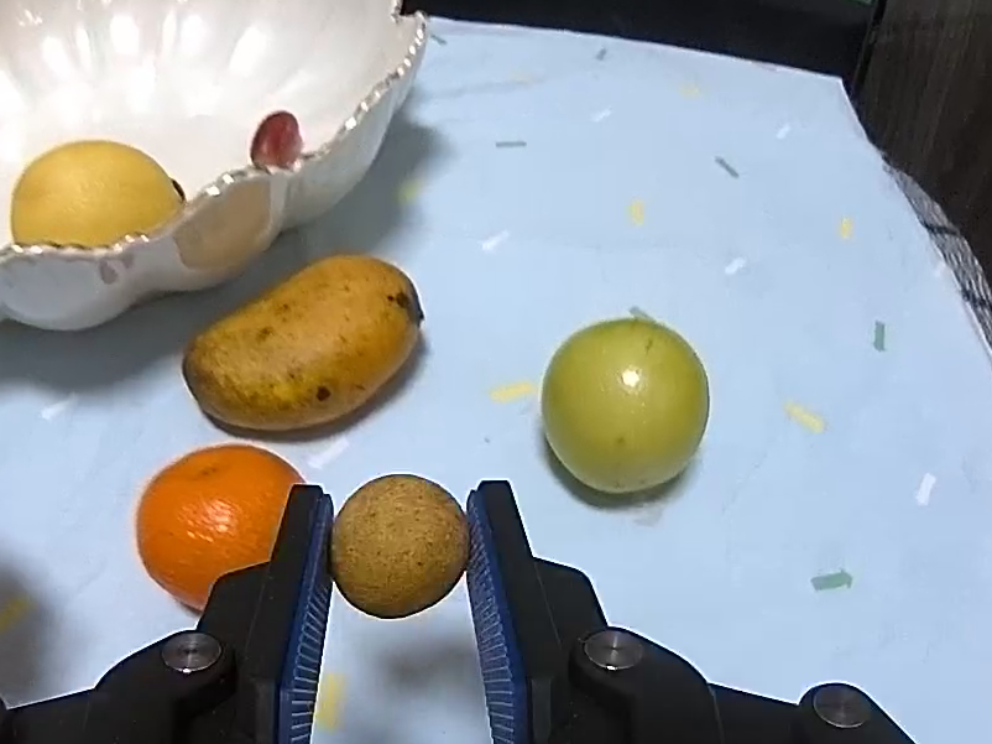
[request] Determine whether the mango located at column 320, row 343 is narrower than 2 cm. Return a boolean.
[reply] false
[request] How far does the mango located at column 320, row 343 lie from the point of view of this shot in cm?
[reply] 21.9
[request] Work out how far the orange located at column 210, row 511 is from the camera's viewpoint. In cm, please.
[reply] 17.2
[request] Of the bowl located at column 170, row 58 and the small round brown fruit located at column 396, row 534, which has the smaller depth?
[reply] small round brown fruit
